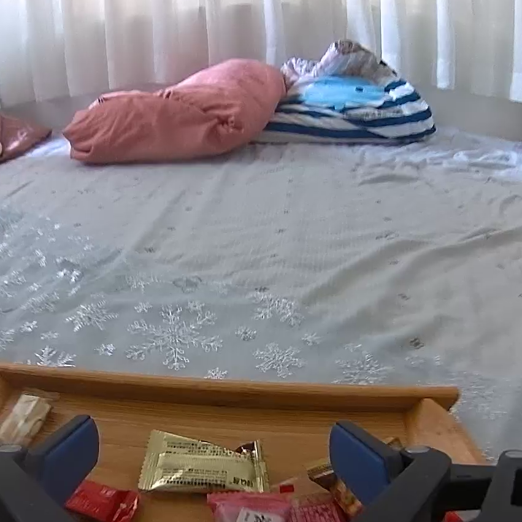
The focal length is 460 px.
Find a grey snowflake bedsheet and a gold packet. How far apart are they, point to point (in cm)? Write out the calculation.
Grey snowflake bedsheet: at (189, 291), depth ≈ 46.6 cm
Gold packet: at (202, 462), depth ≈ 26.0 cm
Difference in the image plane ≈ 11.1 cm
Depth difference = 46.6 - 26.0 = 20.6 cm
Straight-line distance = sqrt(difference in the image plane^2 + depth difference^2) = sqrt(11.1^2 + 20.6^2) = 23.4 cm
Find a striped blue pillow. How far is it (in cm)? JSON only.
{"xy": [353, 112], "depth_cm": 106.5}
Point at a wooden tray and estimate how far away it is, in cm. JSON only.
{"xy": [221, 387], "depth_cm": 31.2}
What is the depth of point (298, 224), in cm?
62.3
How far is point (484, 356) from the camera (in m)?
0.35
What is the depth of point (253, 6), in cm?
127.8
